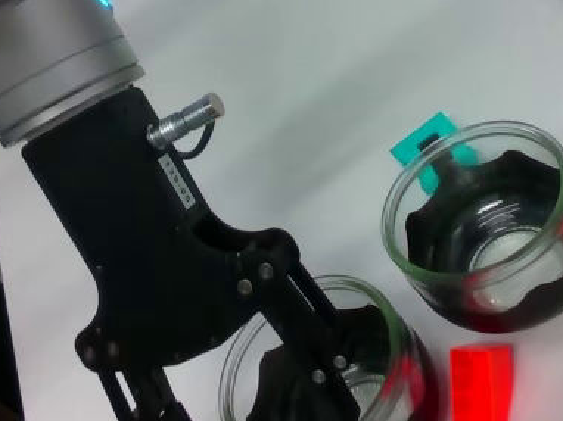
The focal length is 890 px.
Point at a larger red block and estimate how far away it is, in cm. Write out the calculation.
Location: (481, 370)
Edges: (451, 395), (511, 392)
Size in pixels = sqrt((511 - 451)^2 + (395 - 392)^2) = 60 px
Actual size ≈ 2.2 cm
Distance = focal length * actual size / size in pixels = 890 * 2.2 / 60 = 32.6 cm
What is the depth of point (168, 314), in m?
0.293
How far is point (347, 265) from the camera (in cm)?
41.2
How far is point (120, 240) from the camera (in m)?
0.291
